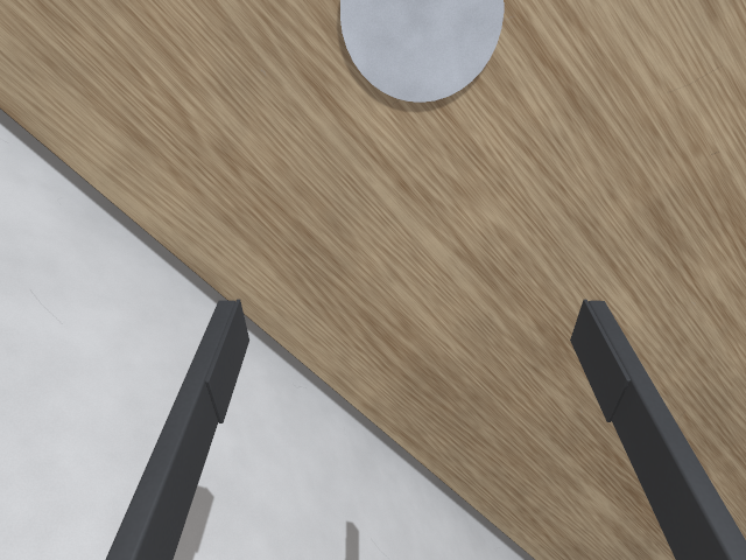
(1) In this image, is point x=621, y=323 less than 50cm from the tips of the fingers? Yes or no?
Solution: Yes.
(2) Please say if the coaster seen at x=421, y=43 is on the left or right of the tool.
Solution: Right.
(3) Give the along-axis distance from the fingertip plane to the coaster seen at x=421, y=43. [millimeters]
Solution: 223mm.
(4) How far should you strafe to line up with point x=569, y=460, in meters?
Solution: Right by 0.166m.
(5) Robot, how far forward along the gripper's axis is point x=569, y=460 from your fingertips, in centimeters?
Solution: 15.3cm.
